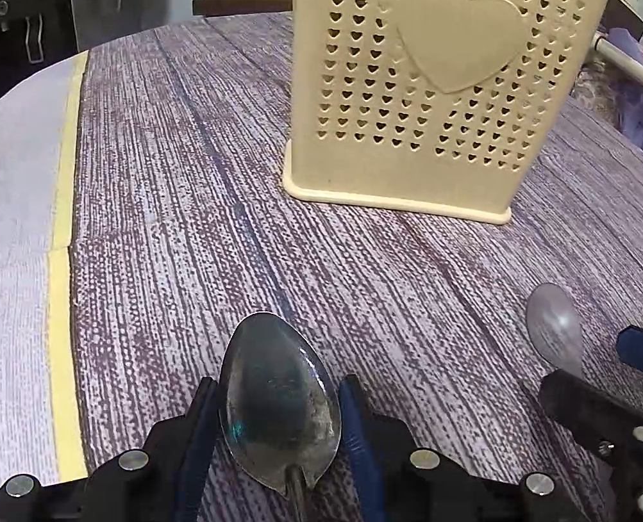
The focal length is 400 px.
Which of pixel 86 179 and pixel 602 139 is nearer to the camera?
pixel 86 179

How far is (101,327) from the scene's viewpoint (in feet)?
0.436

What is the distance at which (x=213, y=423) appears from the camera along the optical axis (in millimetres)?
99

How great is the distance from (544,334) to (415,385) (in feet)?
0.207

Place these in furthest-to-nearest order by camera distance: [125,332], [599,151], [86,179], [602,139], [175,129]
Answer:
[602,139]
[599,151]
[175,129]
[86,179]
[125,332]

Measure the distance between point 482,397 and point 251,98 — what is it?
252 mm

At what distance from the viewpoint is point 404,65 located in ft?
0.477

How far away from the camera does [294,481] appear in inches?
3.87

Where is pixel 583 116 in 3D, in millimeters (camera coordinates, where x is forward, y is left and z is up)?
(401, -343, 190)

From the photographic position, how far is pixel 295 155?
0.610ft

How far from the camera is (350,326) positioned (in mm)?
150

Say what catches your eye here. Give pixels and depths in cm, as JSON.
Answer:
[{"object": "metal spoon", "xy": [279, 410], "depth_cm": 10.5}]

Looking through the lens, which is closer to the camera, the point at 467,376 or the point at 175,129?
the point at 467,376

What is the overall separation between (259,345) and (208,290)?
0.049 meters

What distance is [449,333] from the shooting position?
0.153 meters

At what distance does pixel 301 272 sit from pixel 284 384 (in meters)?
0.064

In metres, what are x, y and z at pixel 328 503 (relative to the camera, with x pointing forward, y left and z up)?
(0.103, -0.004, -0.073)

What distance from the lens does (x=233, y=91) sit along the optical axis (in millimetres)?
281
